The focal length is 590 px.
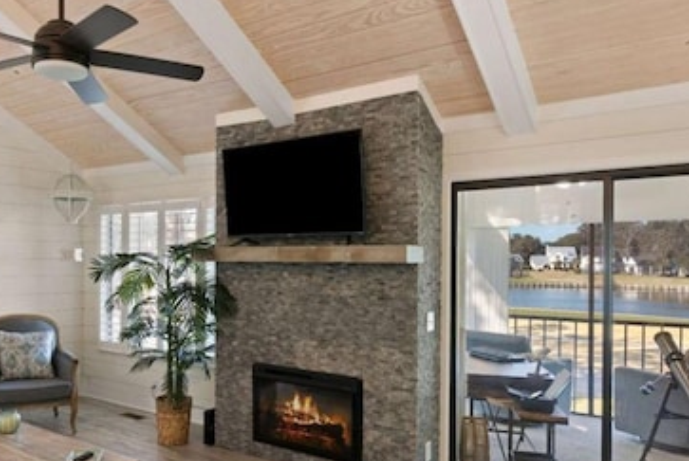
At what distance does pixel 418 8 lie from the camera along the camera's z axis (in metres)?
3.48

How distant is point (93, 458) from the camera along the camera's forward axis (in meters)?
2.95

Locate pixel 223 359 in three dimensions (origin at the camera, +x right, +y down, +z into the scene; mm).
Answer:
(-1012, 1067, 4748)

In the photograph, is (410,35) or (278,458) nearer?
(410,35)

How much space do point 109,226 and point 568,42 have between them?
4.72 metres

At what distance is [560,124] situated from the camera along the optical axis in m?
4.07

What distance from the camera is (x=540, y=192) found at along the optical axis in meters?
4.21

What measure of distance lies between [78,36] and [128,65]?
259 millimetres

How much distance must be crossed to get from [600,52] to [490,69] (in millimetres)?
578

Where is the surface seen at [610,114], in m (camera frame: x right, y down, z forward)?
(1.56, -0.69, 3.94)

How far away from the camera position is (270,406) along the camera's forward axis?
452cm

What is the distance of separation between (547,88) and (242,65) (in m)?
1.90

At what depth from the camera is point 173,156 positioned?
5521mm

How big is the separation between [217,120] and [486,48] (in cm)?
223

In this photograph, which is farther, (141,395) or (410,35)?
(141,395)

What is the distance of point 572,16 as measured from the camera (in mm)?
3388

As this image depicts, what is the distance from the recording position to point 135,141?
16.9 feet

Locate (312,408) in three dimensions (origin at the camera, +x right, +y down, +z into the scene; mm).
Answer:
(-254, 1320, 4340)

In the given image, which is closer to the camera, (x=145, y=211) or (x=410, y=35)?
(x=410, y=35)

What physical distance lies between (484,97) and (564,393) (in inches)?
79.4

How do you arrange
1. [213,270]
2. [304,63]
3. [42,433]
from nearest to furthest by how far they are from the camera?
[42,433], [304,63], [213,270]

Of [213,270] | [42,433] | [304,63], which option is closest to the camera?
[42,433]

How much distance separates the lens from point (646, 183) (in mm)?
3937
